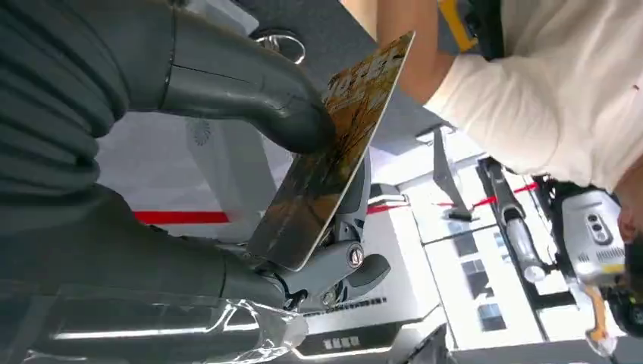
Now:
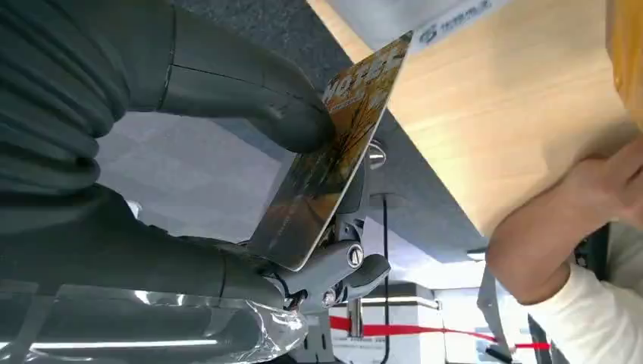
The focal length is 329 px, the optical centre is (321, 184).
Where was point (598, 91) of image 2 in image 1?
out of view
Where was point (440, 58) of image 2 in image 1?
out of view
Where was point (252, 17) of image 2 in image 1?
out of view
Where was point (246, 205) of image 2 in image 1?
[186, 147]
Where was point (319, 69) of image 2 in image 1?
out of view
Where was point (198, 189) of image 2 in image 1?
[126, 143]
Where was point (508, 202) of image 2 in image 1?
out of view
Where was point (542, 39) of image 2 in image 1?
out of view
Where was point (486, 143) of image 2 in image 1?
out of view
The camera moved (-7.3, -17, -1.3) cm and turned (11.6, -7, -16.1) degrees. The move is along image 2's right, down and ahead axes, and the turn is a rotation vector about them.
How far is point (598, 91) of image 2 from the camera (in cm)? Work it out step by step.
Same point in image 1: out of view, so can't triangulate
Depth by eye ≈ 24.5 cm
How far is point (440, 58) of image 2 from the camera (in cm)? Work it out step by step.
Same point in image 1: out of view, so can't triangulate
Depth by eye ≈ 22.5 cm
